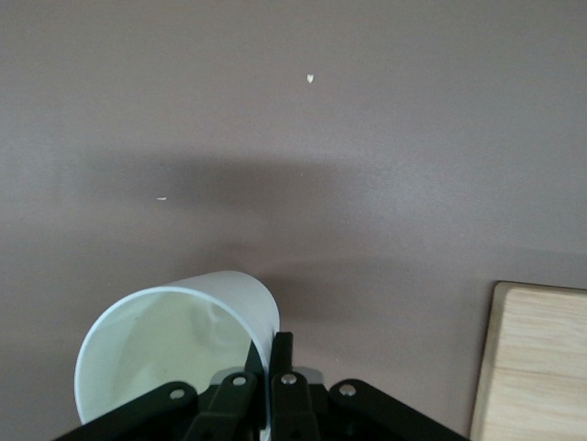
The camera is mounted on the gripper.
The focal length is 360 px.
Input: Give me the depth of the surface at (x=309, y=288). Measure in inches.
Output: 9.5 inches or so.
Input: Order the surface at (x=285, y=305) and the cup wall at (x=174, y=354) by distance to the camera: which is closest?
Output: The cup wall at (x=174, y=354) is closer to the camera.
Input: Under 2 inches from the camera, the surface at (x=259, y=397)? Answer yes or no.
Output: no
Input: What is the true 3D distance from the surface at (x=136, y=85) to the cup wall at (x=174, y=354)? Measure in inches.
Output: Around 6.8 inches, point to point.
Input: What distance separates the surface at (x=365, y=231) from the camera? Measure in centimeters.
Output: Looks like 23.5 centimeters.
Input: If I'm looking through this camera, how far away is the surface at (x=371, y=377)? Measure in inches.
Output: Maybe 9.6 inches.
